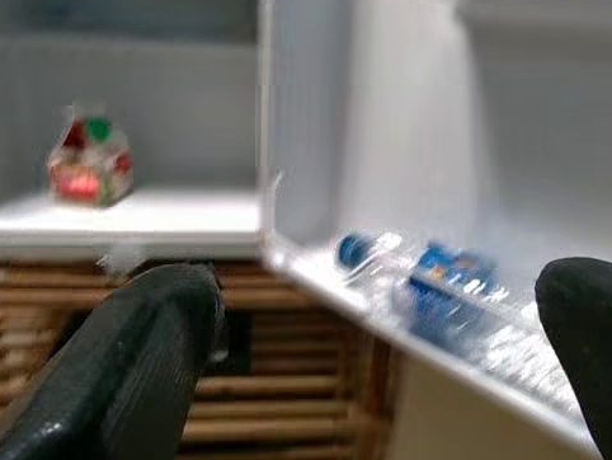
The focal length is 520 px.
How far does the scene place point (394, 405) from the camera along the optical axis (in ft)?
2.04

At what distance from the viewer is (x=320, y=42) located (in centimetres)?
38.2

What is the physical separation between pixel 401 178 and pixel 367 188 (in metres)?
0.04

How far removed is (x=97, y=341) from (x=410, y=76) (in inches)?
12.68

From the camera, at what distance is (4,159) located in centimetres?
62.3

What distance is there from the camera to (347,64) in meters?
0.39

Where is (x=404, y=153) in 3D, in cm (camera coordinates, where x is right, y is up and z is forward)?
(7.2, 5.6, 37.1)

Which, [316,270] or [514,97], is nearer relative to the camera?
[514,97]

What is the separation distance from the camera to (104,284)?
525 millimetres

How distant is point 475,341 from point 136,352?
0.890 ft

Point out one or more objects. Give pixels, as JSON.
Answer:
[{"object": "clear water bottle", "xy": [438, 291]}]

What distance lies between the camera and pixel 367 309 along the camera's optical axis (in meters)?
0.35

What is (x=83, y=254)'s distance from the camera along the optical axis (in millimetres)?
546

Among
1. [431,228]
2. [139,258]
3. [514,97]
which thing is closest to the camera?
[514,97]

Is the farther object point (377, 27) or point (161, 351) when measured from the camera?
point (377, 27)

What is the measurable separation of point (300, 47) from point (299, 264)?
0.16 m

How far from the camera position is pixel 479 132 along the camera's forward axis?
0.32 m

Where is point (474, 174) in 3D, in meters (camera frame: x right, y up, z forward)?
(0.110, 0.036, 0.329)
